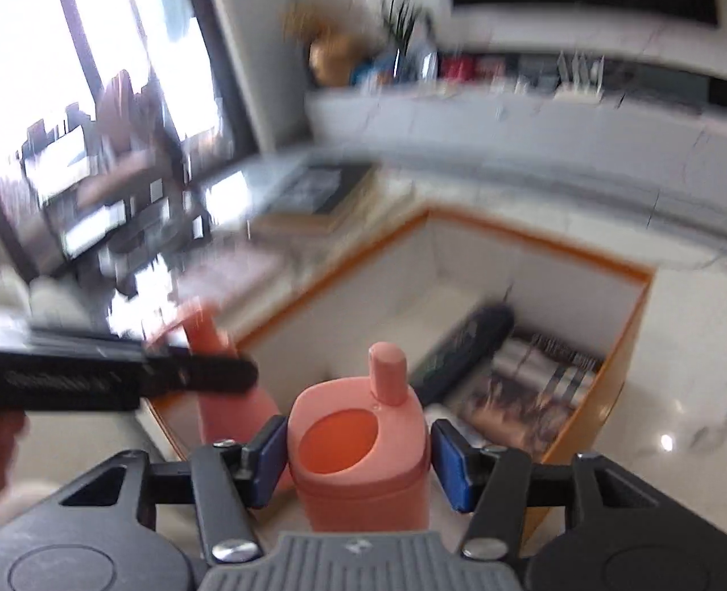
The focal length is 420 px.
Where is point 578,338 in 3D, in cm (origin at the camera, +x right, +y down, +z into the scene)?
(17.5, 3.2, 31.2)

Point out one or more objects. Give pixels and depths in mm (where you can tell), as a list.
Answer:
- box (625,353)
- pump bottle (234,416): 199 mm

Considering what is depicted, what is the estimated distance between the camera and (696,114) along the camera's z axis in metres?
1.13

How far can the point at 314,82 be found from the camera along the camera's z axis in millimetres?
2382

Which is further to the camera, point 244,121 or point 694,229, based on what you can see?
point 244,121

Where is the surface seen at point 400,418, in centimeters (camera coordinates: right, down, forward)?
(1.1, 3.6, 12.0)

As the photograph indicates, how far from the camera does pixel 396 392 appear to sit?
121 millimetres

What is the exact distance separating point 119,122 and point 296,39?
46.06 inches

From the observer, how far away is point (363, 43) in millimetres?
2114

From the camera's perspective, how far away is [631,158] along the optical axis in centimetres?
134.8

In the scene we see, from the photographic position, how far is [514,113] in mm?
1600

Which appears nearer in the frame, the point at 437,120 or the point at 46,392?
the point at 46,392

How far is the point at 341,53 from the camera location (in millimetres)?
2106

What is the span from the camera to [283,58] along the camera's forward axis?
241.2 centimetres

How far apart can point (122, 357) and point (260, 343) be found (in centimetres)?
15.6

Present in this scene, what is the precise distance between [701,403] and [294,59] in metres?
2.82

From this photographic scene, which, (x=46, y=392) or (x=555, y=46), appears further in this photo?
(x=555, y=46)

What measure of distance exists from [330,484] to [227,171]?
2904 millimetres
